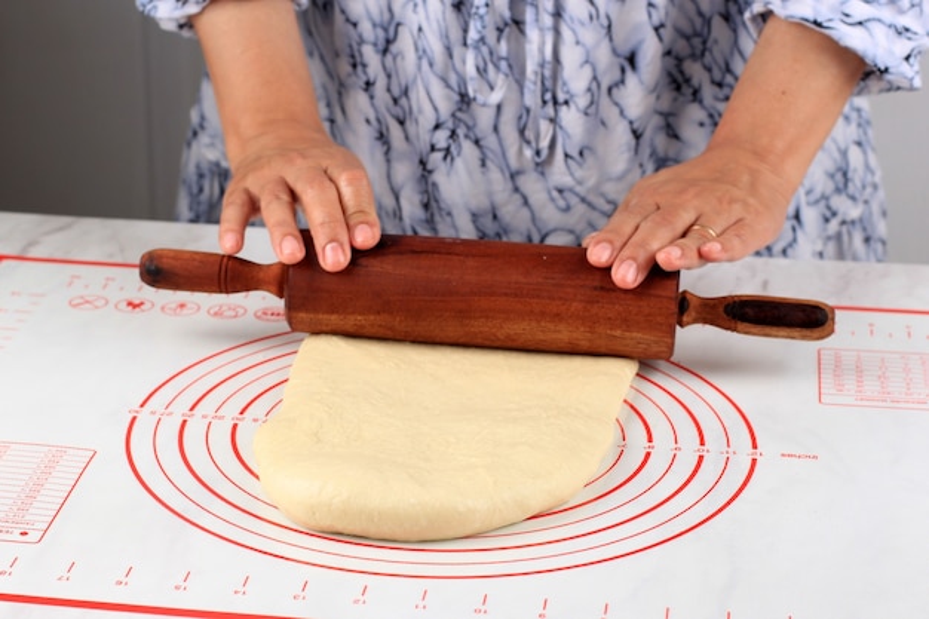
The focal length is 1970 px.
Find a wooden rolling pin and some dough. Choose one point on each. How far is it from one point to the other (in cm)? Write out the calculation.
Wooden rolling pin: at (484, 300), depth ~ 105.4 cm
Dough: at (435, 437), depth ~ 97.4 cm
Offset in the image plane ~ 7.2 cm
Depth offset = 105.4 - 97.4 = 8.0 cm
Straight-line distance = sqrt(offset in the image plane**2 + depth offset**2) = sqrt(7.2**2 + 8.0**2) = 10.8 cm
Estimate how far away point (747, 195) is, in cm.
114.1
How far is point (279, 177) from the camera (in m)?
1.14
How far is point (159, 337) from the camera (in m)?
1.11
